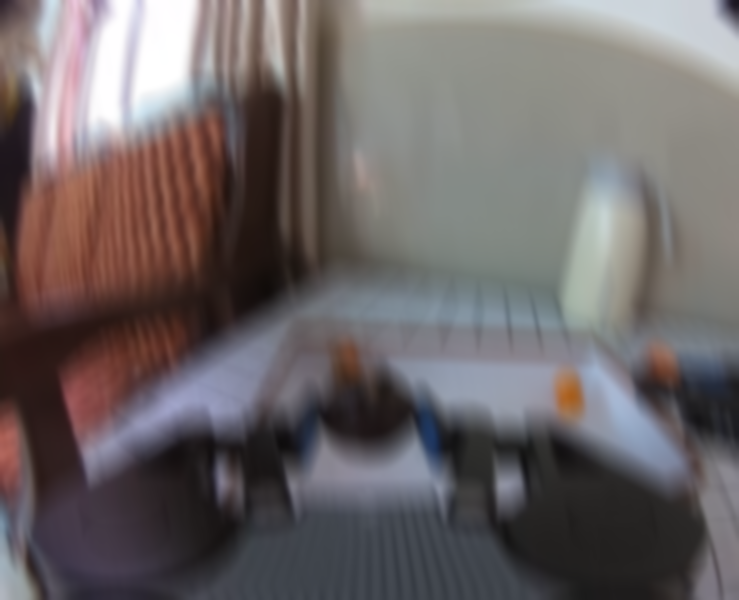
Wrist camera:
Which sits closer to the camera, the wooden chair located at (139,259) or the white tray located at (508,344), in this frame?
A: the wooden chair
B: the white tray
B
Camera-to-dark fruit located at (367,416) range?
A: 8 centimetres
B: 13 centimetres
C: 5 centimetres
B
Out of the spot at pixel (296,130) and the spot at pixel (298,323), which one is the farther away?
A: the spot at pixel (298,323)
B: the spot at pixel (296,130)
B
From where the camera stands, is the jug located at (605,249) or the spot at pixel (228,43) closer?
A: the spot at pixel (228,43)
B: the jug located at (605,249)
B
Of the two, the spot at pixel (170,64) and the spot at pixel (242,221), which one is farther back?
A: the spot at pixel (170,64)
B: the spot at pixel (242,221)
A
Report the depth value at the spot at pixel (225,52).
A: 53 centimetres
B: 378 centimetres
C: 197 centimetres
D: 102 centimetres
A
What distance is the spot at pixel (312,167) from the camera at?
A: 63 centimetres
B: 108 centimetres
A
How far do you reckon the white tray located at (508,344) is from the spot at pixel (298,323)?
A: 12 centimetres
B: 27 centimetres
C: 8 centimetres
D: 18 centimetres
B
